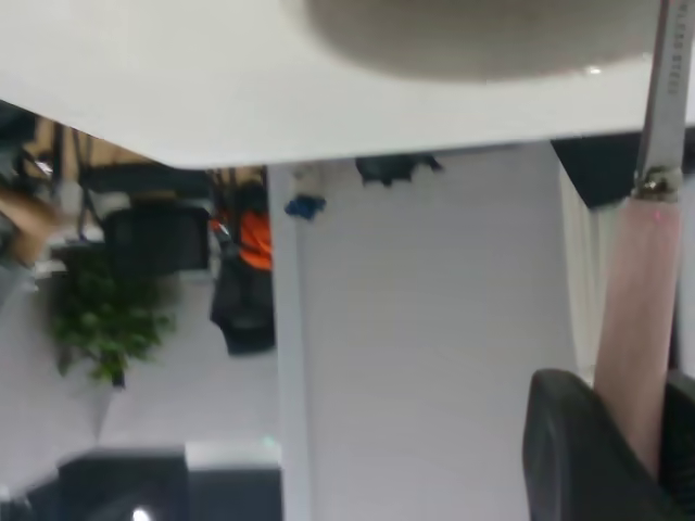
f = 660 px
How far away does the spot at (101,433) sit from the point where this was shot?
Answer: 547.2 centimeters
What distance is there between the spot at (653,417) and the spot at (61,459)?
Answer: 609.2 centimeters
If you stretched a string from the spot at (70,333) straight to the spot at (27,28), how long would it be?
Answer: 547.1 centimeters
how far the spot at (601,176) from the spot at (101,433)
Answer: 523.4 centimeters
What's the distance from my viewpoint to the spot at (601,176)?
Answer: 111.1 centimeters
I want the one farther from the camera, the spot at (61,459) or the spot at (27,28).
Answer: the spot at (61,459)
